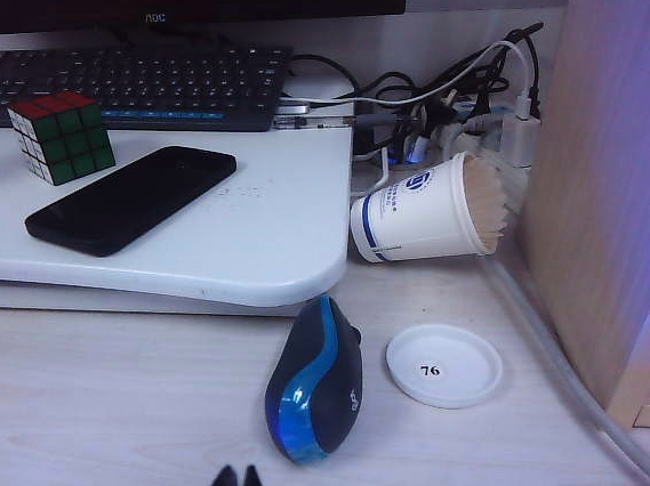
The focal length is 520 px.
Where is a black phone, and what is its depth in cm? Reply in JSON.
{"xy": [131, 197], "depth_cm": 39.3}
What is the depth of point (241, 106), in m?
0.528
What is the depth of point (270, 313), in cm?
36.2
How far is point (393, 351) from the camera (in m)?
0.338
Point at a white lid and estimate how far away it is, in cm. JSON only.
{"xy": [444, 364], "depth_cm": 32.7}
